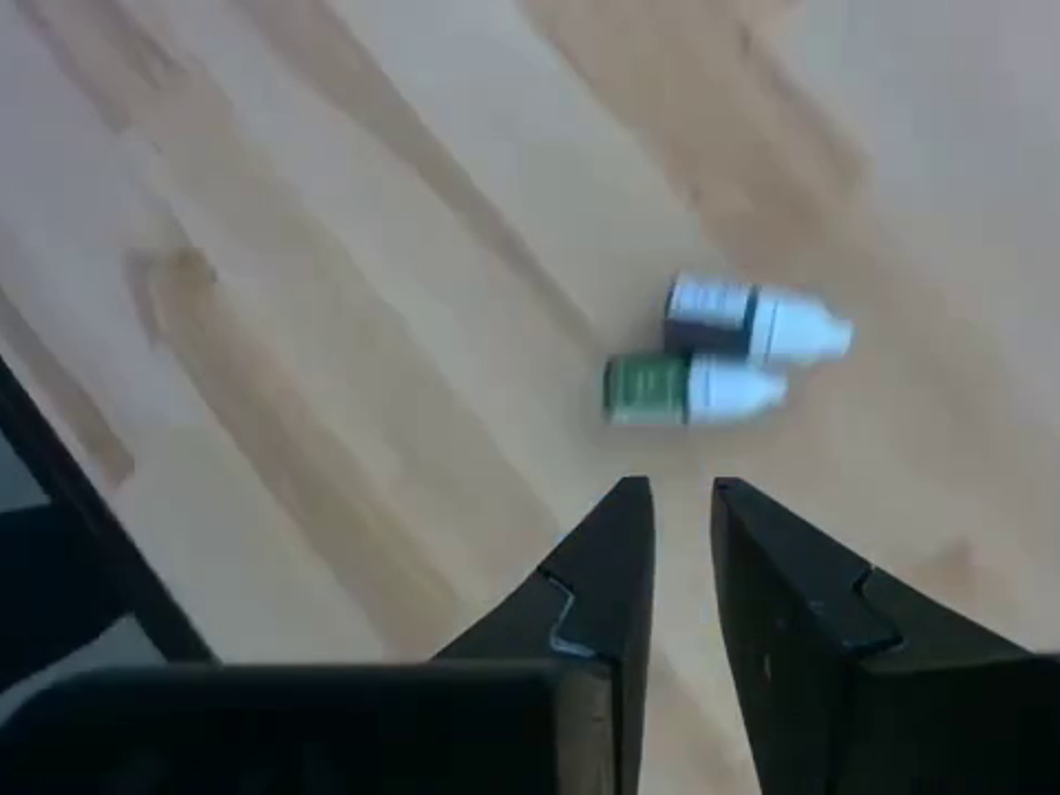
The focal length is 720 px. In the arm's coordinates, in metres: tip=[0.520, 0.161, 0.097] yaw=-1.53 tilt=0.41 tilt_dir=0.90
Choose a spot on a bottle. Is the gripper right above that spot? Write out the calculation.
Bottle: pixel (758, 323)
Spot straight below the gripper: (774, 429)
Gap right in the picture: about -0.003 m
Gap up in the picture: about 0.030 m
Picture right, in the arm's axes = (cos(yaw), sin(yaw)) = (cos(-1.53), sin(-1.53)) = (0.041, -0.999)
Picture up, in the arm's axes = (-sin(yaw), cos(yaw)) = (0.999, 0.041)
Move = gap right * picture right + gap up * picture up = -0.003 * (0.041, -0.999) + 0.030 * (0.999, 0.041) = (0.030, 0.004) m
New position = tip + move = (0.520, 0.161) + (0.030, 0.004) = (0.550, 0.165) m
Length of the move = sqrt(0.030^2 + 0.004^2) = 0.030 m
Lined up (within 0.02 m)? 0.030 >= 0.02, so no
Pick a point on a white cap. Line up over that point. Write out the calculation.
White cap: pixel (734, 389)
Spot straight below the gripper: (774, 429)
Gap right in the picture: about -0.010 m
Gap up in the picture: about 0.012 m
Picture right, in the arm's axes = (cos(yaw), sin(yaw)) = (cos(-1.53), sin(-1.53)) = (0.041, -0.999)
Picture up, in the arm's axes = (-sin(yaw), cos(yaw)) = (0.999, 0.041)
Move = gap right * picture right + gap up * picture up = -0.010 * (0.041, -0.999) + 0.012 * (0.999, 0.041) = (0.012, 0.010) m
New position = tip + move = (0.520, 0.161) + (0.012, 0.010) = (0.532, 0.171) m
Length of the move = sqrt(0.012^2 + 0.010^2) = 0.016 m
Lined up already (within 0.02 m)? 0.016 < 0.02, so yes
